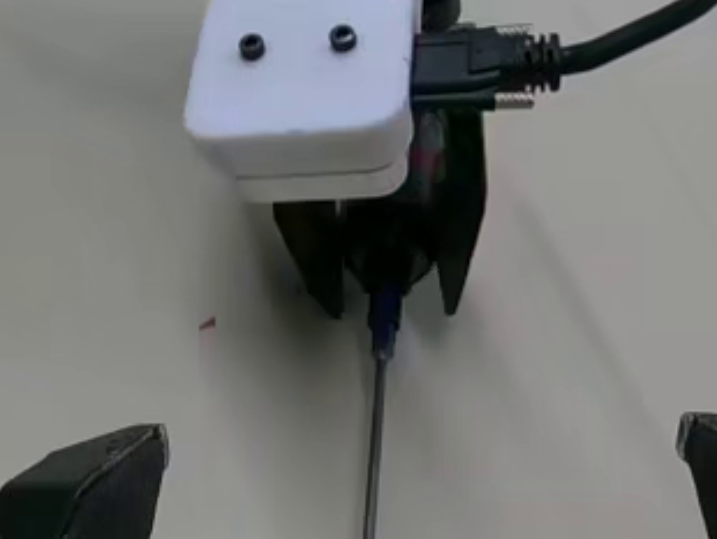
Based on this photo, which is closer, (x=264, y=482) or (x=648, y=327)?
(x=264, y=482)

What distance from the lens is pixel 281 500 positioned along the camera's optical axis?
257 mm

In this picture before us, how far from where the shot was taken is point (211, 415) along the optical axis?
0.876 ft

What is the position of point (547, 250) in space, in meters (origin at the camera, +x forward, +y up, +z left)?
(0.342, 0.006, -0.069)

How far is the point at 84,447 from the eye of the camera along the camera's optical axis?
9.2 centimetres

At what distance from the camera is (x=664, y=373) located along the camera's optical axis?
1.070 ft

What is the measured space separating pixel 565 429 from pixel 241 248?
0.402ft

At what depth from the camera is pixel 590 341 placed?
32.5cm

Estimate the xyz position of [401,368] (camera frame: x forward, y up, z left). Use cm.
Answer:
(29.6, -3.3, -1.4)

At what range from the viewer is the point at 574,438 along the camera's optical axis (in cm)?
30.0

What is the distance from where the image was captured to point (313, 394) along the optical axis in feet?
0.923

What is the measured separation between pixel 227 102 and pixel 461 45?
4.8 centimetres

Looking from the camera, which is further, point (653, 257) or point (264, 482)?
point (653, 257)

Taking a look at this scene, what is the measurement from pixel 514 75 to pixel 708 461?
4.15 inches

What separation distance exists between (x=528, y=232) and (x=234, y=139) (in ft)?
0.607

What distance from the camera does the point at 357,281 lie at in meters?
0.295

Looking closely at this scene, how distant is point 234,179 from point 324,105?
25mm

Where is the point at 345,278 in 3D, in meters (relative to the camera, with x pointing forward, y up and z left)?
(0.311, -0.004, 0.004)

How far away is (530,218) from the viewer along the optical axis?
348 mm

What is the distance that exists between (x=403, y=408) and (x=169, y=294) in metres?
0.082

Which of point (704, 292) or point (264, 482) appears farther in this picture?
point (704, 292)
